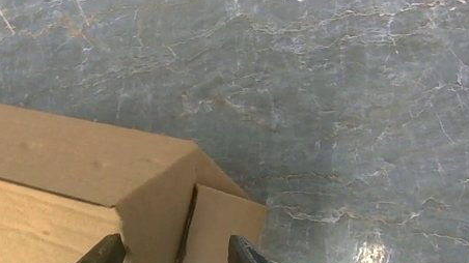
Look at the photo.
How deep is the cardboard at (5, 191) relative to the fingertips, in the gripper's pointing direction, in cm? 2.1 cm.
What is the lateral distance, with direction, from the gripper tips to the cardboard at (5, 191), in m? Left by 0.066 m.
